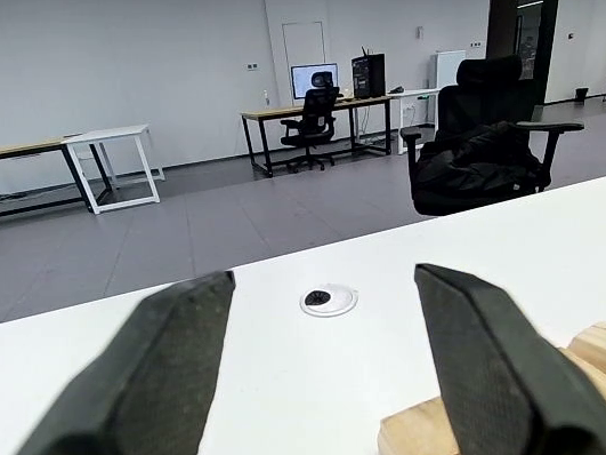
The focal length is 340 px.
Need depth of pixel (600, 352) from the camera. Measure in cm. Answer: 22.7 cm
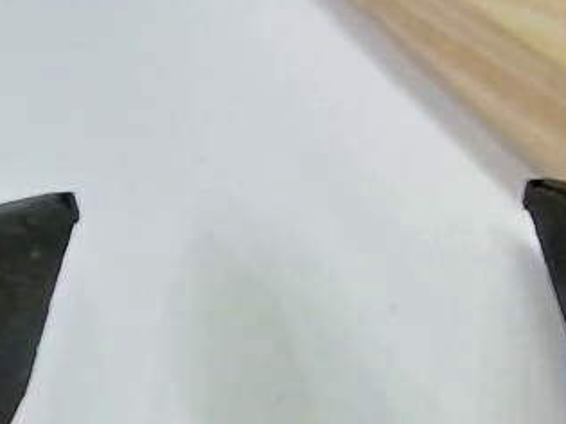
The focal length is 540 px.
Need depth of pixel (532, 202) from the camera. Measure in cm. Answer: 9.2 cm
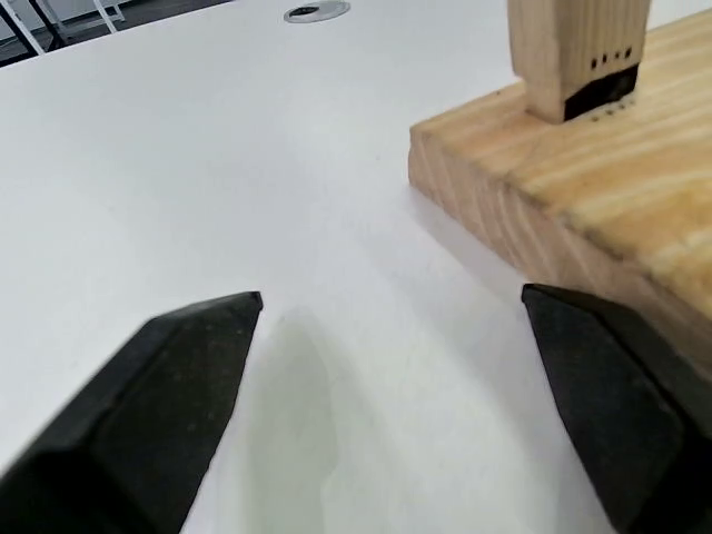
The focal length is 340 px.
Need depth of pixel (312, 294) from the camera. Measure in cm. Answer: 12.2 cm
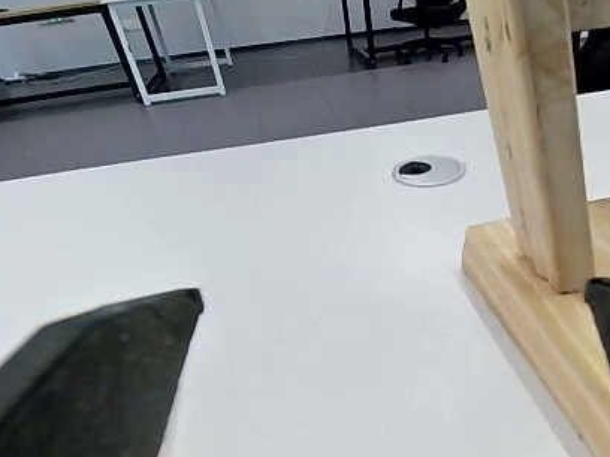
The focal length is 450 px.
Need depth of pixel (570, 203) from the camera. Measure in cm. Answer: 17.4 cm
